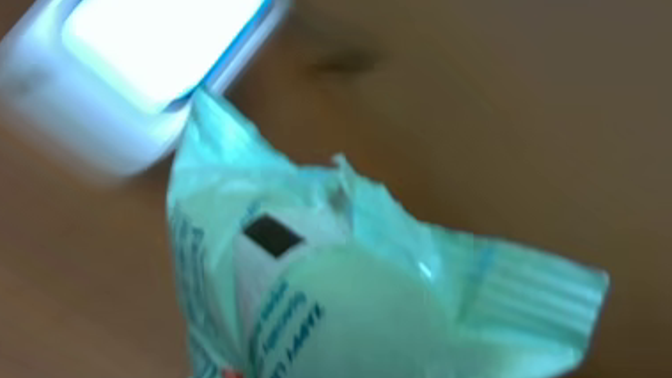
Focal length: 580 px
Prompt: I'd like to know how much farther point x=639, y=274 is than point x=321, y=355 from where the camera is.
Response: Around 15.0 inches deeper.

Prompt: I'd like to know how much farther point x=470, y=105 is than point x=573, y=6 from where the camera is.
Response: Around 3.7 inches deeper.

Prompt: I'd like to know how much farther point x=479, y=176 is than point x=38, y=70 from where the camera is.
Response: Around 7.0 inches deeper.

